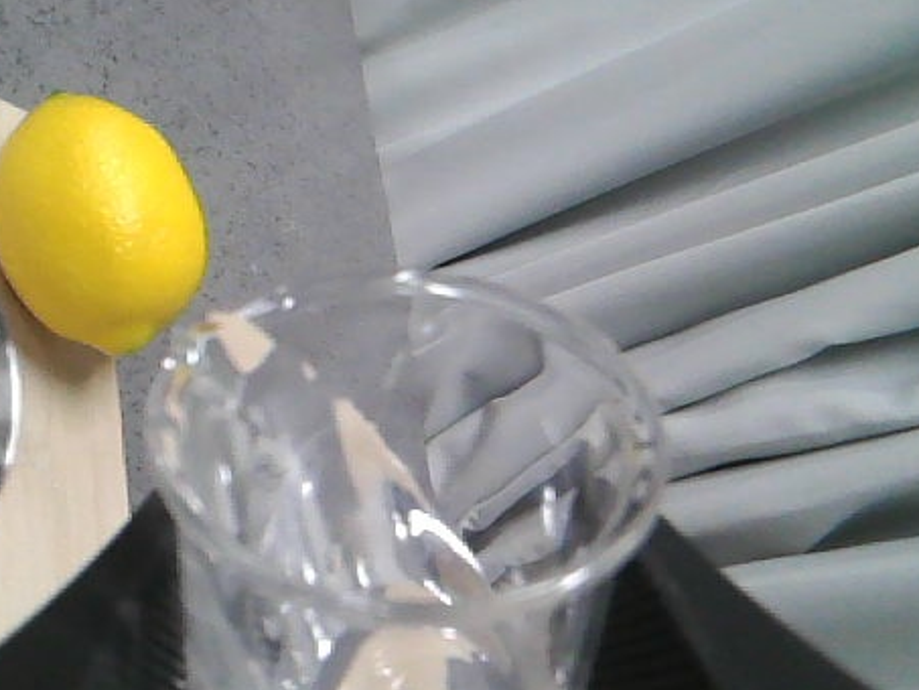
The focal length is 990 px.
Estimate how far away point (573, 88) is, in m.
0.687
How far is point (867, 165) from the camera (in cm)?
57.6
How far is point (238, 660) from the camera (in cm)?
9.1
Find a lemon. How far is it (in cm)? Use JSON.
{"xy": [96, 212], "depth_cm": 30.4}
